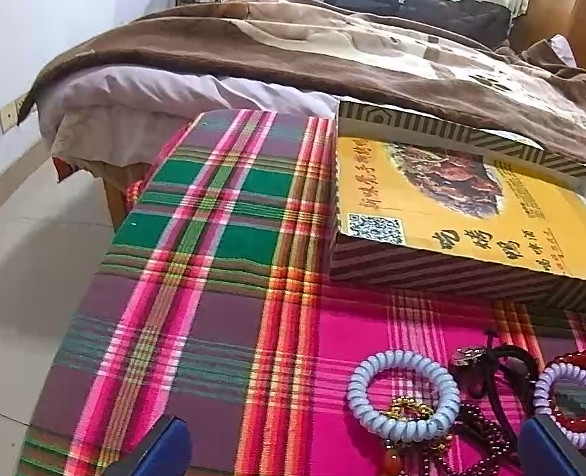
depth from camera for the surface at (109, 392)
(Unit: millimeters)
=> 163 millimeters.
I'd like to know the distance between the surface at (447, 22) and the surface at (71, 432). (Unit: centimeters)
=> 251.1 centimeters.
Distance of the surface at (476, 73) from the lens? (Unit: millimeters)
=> 1086 millimeters.
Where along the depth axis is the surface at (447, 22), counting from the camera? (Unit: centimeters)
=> 198.5 centimeters.
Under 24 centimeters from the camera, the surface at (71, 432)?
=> Yep.
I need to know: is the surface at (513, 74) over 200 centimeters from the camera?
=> Nope.
